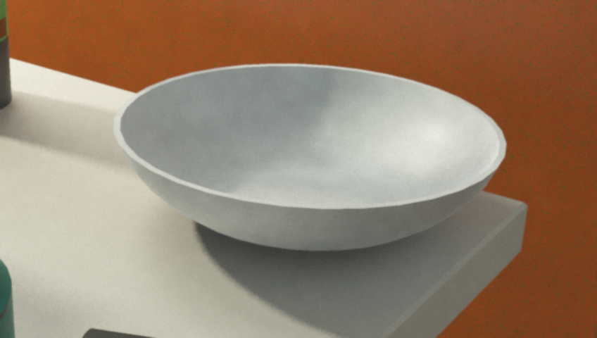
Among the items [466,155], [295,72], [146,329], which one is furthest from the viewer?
[295,72]

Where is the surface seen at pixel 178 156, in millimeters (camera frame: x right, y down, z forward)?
(-60, -6, 540)

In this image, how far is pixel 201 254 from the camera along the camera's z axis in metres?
0.479

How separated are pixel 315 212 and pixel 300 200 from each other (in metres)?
0.098

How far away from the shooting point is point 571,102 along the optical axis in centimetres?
68.5

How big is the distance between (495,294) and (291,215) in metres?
0.364

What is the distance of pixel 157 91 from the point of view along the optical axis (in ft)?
1.799

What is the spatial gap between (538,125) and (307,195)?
0.231 metres

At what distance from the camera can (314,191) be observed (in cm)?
53.7

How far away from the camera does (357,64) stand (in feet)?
2.494

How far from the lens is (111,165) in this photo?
564 mm

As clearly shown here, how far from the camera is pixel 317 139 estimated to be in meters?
0.580

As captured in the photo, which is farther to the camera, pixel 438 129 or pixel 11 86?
pixel 11 86

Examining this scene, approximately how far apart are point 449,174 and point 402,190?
0.026m

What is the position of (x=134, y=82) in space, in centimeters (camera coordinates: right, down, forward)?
(-13.3, -7.0, 87.8)

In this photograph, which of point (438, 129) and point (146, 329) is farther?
point (438, 129)

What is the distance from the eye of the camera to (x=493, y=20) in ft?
2.282

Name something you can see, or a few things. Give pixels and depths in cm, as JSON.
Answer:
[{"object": "bowl", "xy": [308, 153], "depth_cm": 57.5}]
